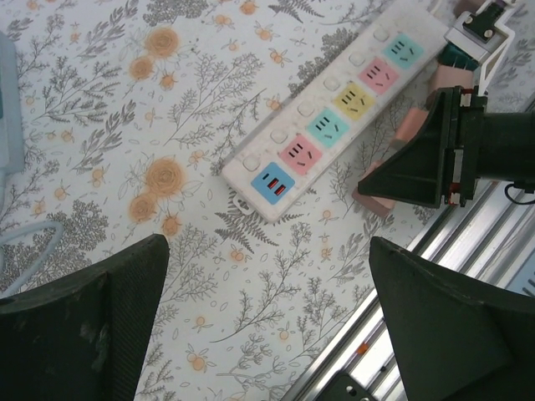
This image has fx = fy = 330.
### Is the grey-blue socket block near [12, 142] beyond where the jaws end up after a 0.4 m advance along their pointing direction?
no

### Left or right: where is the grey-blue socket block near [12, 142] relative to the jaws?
left

